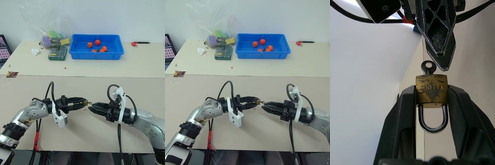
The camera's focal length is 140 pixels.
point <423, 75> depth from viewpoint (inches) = 3.9
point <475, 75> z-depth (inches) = 8.7
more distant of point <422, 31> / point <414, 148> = point <422, 31>
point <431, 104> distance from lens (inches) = 3.6
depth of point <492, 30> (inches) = 8.3
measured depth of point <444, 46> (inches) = 3.6
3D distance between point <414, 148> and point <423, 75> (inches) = 2.0
